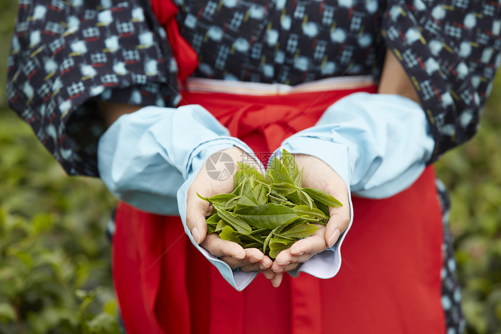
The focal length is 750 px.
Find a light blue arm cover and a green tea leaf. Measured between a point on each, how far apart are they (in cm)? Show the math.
Light blue arm cover: pixel (366, 154), depth ≈ 75.1 cm
Green tea leaf: pixel (266, 215), depth ≈ 67.3 cm
Gap across the image ≈ 11.7 cm
Depth gap = 75.1 - 67.3 = 7.8 cm
Distance = √(gap across the image² + depth gap²) = √(11.7² + 7.8²) = 14.1 cm
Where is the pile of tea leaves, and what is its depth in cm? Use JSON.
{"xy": [268, 208], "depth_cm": 67.2}
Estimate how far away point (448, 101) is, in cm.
78.2
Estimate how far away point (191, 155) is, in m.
0.713
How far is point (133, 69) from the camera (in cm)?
78.6
